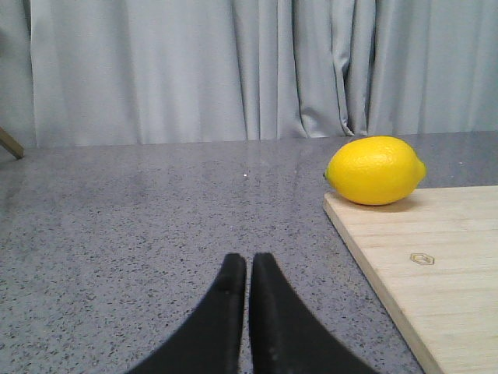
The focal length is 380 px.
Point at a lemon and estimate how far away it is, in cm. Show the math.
Pixel: (375, 171)
Opposite edges: (347, 199), (404, 141)
Apparent size = √((404 − 347)² + (199 − 141)²) = 81 px
Actual size ≈ 7.4 cm
Depth = focal length × actual size / apparent size = 380 × 7.4 / 81 = 34.7 cm
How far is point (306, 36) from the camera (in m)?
0.666
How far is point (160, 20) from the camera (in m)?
0.664
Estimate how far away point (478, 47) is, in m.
0.708
